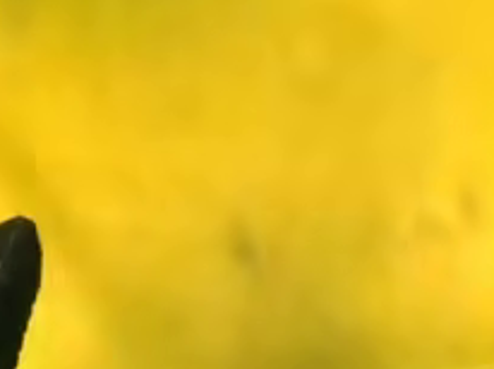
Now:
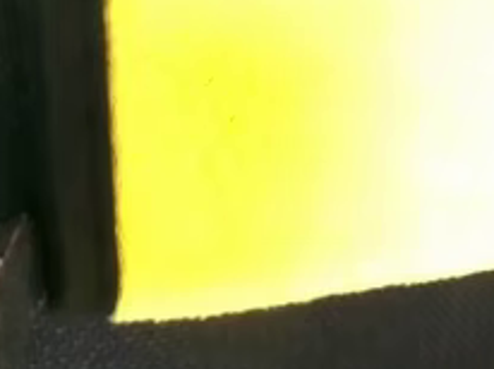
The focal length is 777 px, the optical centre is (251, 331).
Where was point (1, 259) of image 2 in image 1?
on the gripper
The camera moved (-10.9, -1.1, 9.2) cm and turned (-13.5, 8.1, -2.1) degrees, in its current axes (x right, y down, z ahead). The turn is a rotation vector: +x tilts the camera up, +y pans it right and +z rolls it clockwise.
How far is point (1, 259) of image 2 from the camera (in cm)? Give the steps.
In image 1: it moves with the camera, so can't triangulate
Depth ≈ 10.5 cm
